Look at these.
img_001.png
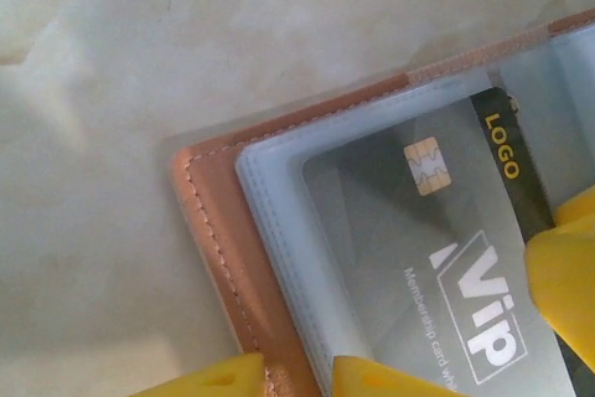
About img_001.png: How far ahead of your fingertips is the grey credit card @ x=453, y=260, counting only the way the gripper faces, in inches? 0.8 inches.
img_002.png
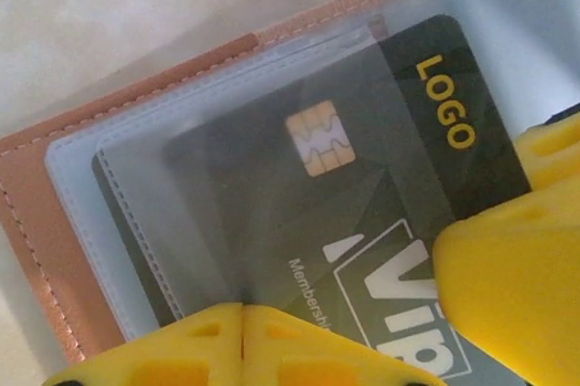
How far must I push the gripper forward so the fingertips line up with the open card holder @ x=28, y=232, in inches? 0.3 inches.
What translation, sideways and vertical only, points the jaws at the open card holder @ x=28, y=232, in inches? 1.6 inches left and 0.6 inches up.
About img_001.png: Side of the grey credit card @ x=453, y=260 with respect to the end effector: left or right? Right.
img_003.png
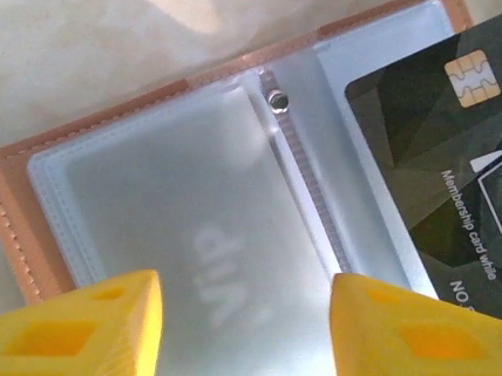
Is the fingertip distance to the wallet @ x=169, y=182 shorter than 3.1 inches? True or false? True.
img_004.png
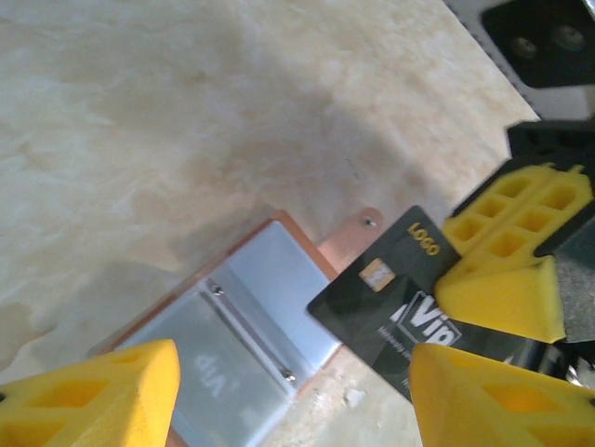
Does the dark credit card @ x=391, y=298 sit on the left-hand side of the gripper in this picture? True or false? False.
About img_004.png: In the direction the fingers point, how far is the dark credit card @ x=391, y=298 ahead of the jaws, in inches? 1.5 inches.
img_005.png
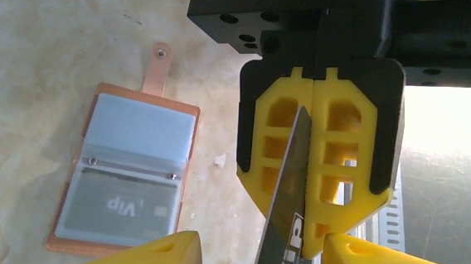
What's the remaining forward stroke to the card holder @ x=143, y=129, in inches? 8.5 inches.
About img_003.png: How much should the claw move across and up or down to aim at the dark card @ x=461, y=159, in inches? 1.9 inches right and 0.7 inches up.
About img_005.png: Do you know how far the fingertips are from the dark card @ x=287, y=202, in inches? 0.6 inches.
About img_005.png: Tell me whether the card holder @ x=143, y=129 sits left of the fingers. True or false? True.
